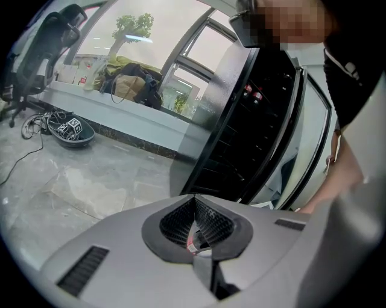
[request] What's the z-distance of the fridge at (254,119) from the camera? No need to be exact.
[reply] roughly 19 inches
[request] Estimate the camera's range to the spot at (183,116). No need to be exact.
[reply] roughly 41 inches
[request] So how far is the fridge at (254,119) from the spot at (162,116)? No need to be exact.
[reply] roughly 27 inches
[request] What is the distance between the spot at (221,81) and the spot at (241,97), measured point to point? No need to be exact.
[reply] roughly 8 inches
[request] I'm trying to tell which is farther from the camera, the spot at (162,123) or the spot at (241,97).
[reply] the spot at (162,123)
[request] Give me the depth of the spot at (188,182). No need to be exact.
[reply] roughly 13 inches
